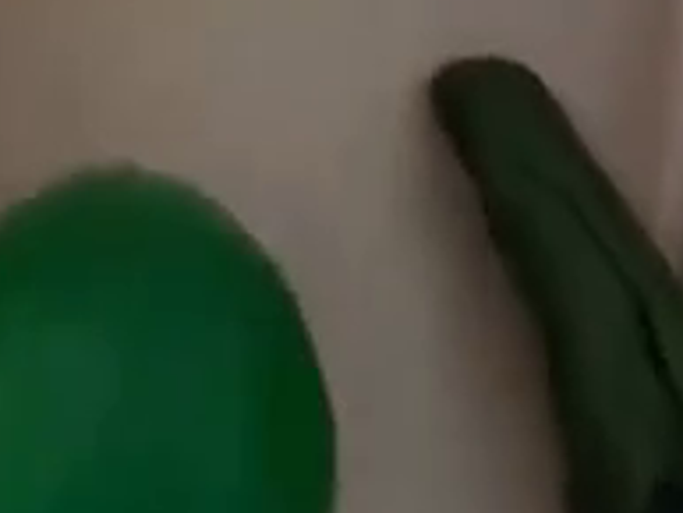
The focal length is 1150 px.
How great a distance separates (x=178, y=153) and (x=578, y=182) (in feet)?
0.231

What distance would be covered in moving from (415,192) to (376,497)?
0.190 feet

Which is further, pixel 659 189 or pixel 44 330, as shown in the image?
pixel 659 189

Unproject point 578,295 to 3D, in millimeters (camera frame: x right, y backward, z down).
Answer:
(40, -206, 7)

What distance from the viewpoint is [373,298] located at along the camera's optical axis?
219 millimetres

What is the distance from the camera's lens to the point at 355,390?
0.217 m

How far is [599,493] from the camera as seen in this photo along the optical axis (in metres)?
0.210

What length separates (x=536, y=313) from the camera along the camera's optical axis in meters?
0.210

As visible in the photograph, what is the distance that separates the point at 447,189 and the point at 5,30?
0.087 metres

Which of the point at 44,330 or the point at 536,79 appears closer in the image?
the point at 44,330

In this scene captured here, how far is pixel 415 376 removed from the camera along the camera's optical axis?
221mm

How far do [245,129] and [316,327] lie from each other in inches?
1.52

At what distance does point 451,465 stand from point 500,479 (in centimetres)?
1.1

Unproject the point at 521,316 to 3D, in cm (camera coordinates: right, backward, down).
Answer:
(3.4, -22.8, 1.2)

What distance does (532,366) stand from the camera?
228mm

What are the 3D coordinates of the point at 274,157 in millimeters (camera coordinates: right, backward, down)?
(-13, -213, -18)

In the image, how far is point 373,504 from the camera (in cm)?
21.8

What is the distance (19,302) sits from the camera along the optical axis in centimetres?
14.6

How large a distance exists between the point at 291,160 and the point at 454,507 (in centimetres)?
7.3

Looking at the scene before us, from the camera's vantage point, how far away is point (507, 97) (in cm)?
21.3
